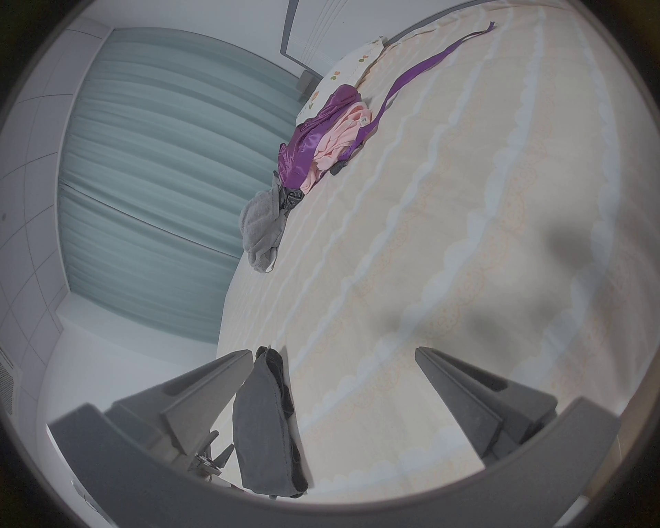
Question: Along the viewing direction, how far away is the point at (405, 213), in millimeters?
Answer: 154 mm

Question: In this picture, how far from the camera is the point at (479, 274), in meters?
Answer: 0.089 m

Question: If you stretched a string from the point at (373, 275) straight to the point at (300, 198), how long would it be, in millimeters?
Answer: 361 mm

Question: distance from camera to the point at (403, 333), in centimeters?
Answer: 11.9 cm

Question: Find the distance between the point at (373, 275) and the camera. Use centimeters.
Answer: 16.2 cm

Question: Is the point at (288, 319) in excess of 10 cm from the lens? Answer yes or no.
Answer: yes

